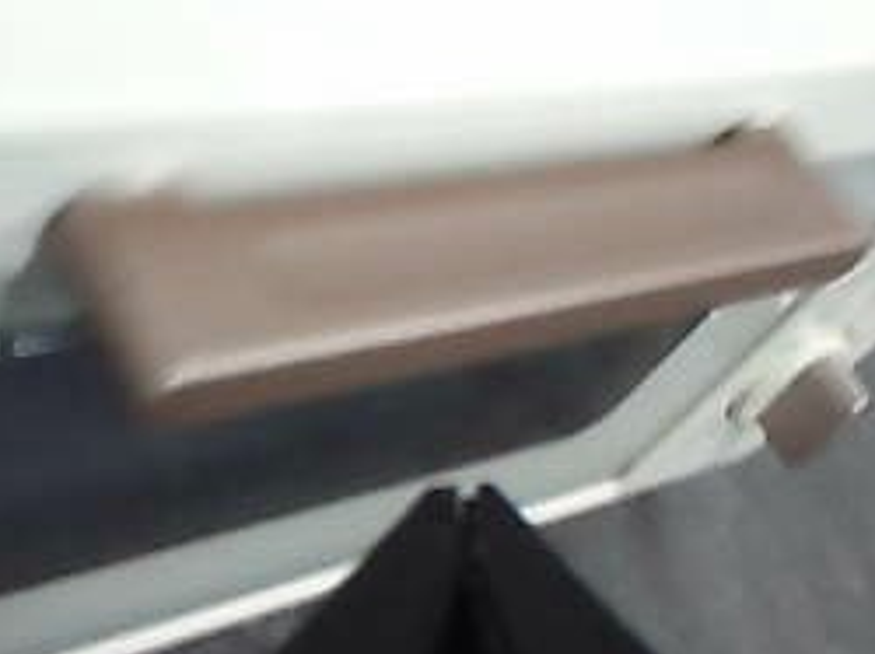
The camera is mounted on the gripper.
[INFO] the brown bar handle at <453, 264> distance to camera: 20.4 centimetres
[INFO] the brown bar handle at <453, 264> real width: 2.7 centimetres
